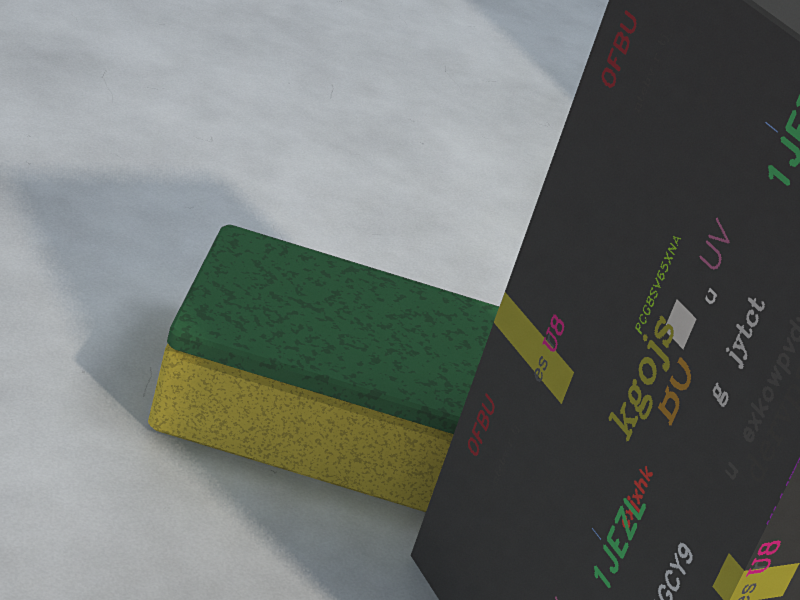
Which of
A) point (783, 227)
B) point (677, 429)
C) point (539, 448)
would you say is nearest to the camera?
point (783, 227)

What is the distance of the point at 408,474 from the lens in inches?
17.24

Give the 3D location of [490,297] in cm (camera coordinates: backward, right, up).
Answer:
(-56.1, 3.2, 0.1)

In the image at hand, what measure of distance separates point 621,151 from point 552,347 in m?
0.051

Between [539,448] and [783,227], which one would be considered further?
[539,448]

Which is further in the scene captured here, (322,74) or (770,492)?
(322,74)

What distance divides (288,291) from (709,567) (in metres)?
0.176

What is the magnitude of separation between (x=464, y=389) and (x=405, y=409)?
21 mm

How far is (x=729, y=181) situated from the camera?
315 millimetres

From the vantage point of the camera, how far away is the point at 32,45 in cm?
63.5

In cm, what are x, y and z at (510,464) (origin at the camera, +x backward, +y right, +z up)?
(-38.4, 2.7, -4.0)

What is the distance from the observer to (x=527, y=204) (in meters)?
0.635

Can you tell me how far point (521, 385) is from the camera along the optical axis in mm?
379

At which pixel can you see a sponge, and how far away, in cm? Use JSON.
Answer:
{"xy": [320, 366], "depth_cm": 43.0}

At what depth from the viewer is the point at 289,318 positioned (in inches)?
17.59

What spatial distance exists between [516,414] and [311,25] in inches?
15.45

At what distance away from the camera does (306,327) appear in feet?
1.461

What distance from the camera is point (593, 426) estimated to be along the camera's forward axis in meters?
0.355
